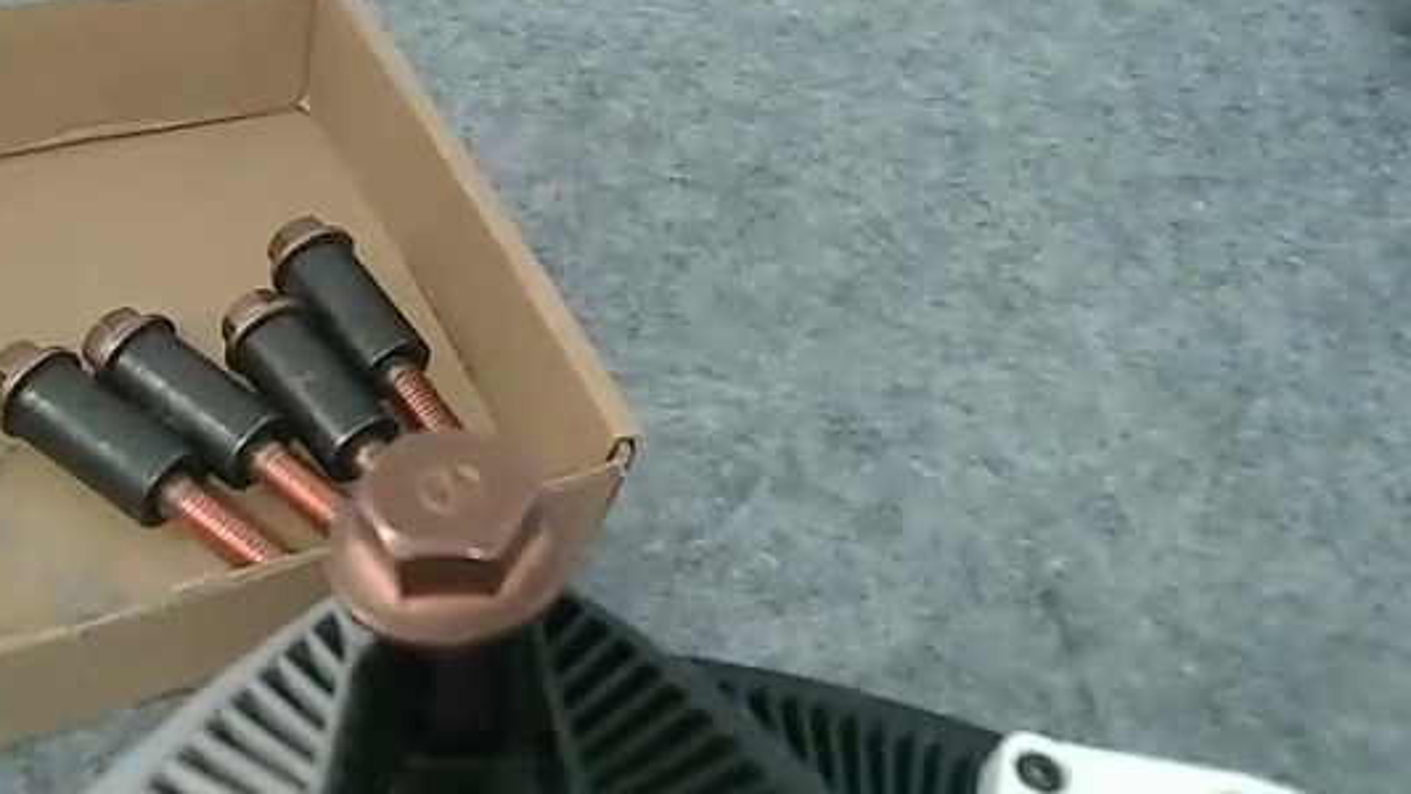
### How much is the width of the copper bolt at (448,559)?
Around 0.021 m

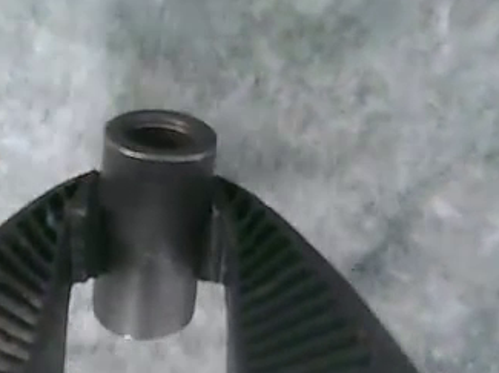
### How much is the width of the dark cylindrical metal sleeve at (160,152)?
Around 0.017 m

